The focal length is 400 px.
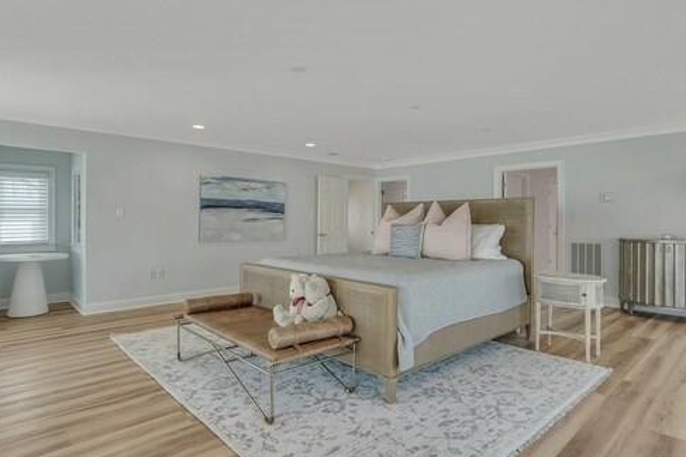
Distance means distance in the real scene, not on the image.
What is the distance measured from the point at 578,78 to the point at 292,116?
2688 mm

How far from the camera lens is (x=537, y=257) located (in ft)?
24.3

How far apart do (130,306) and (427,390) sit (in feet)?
13.4

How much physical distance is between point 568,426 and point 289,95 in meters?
3.17

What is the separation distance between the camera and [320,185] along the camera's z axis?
713cm

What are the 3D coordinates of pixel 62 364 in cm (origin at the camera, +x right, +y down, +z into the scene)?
(-217, 105, 319)

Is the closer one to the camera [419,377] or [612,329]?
[419,377]

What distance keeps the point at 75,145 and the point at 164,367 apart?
3131 mm

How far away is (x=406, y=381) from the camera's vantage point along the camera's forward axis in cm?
283

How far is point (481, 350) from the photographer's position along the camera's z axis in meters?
3.48

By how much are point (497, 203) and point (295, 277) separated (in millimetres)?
2290

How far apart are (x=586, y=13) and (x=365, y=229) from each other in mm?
6499

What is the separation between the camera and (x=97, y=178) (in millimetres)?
4897

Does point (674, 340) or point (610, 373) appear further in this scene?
point (674, 340)

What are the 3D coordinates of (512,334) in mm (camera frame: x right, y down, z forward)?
(1683, 1053, 3995)

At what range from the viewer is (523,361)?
320 centimetres

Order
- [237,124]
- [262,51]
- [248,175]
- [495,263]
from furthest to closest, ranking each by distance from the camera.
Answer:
[248,175] → [237,124] → [495,263] → [262,51]

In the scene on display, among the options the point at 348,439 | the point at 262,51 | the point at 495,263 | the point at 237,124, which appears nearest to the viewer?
the point at 348,439

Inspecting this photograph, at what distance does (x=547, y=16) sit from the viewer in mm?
2162

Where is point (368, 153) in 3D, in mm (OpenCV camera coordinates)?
(427, -1262, 6689)

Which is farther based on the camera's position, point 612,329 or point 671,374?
point 612,329

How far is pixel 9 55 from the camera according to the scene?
2.77 meters

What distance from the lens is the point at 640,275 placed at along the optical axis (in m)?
4.62
